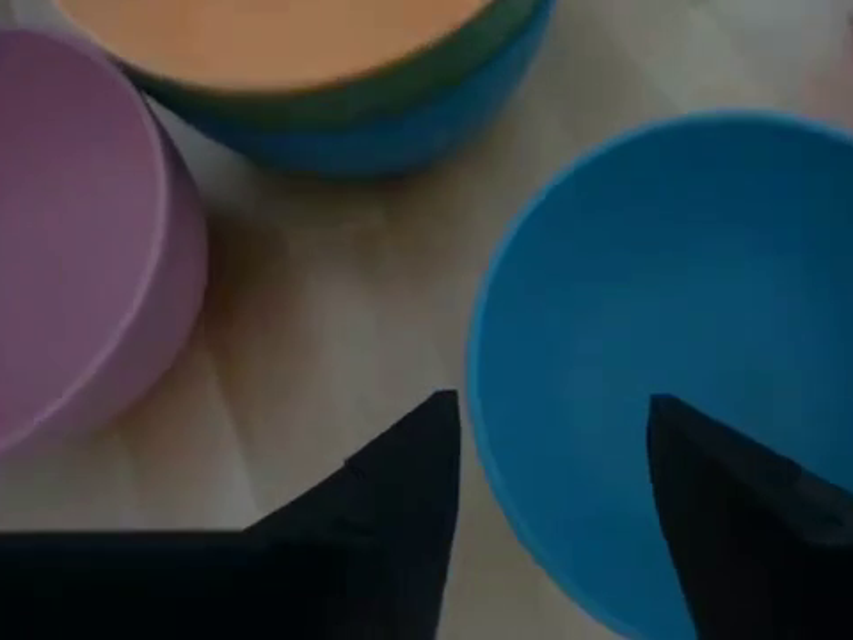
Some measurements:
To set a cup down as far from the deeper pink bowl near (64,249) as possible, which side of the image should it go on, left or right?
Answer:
Right
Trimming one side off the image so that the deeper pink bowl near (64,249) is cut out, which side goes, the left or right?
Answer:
Left
